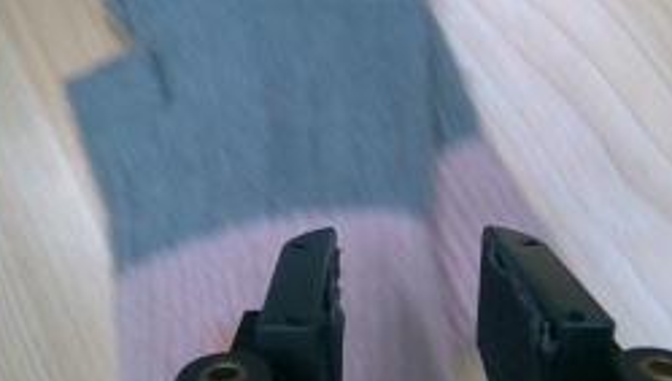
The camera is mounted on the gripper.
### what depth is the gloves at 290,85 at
About 17.8 cm from the camera.

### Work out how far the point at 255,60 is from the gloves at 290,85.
About 1.4 cm.

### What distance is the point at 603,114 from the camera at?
Looks like 17.6 cm.

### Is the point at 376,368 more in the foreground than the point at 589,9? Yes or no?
yes

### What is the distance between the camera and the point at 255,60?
The camera is 18.3 cm from the point at 255,60.

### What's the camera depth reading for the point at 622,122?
I'd say 17.5 cm.

